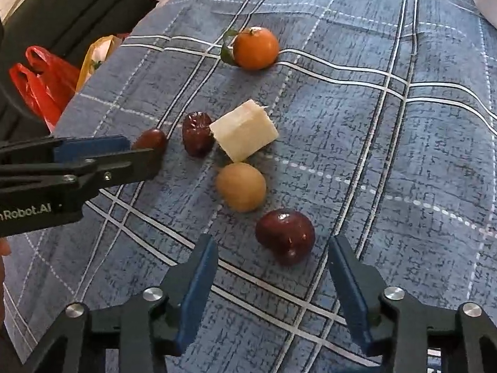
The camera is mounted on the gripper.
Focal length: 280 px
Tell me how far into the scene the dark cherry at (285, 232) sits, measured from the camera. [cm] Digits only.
13.0
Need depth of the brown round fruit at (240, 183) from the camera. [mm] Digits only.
147
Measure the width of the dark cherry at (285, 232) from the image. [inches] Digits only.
1.1
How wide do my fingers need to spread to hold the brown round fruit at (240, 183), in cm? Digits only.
2.5
